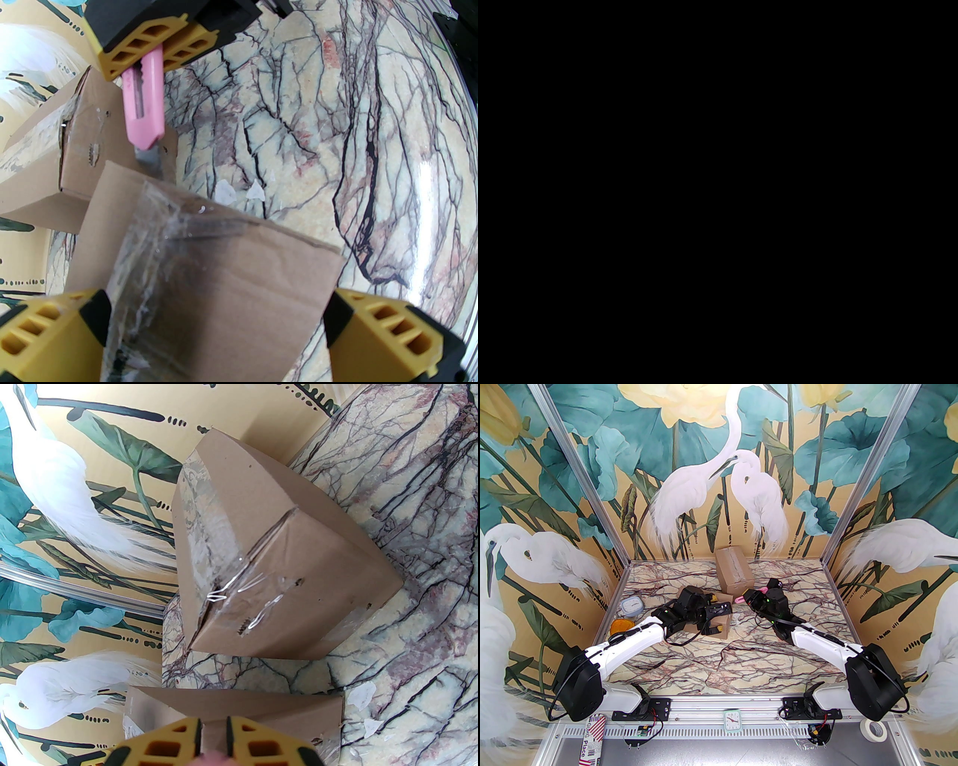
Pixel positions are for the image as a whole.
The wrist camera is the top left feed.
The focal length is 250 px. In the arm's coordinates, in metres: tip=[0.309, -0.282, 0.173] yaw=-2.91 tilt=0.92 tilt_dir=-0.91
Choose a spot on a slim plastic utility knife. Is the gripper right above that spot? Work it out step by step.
Slim plastic utility knife: pixel (144, 101)
Where the gripper would land: (203, 298)
Offset right in the image ≈ -0.024 m
Offset up in the image ≈ 0.090 m
Image right, in the arm's axes = (cos(yaw), sin(yaw)) = (cos(-2.91), sin(-2.91)) = (-0.973, -0.230)
Image up, in the arm's axes = (-sin(yaw), cos(yaw)) = (0.230, -0.973)
Move = offset right · image right + offset up · image up = -0.024 · (-0.973, -0.230) + 0.090 · (0.230, -0.973) = (0.044, -0.082) m
Target = tip + move = (0.309, -0.282) + (0.044, -0.082) = (0.353, -0.364) m
Distance to move = √(0.044² + (-0.082)²) = 0.093 m
Lined up (within 0.02 m)? 0.093 ≥ 0.02, so no
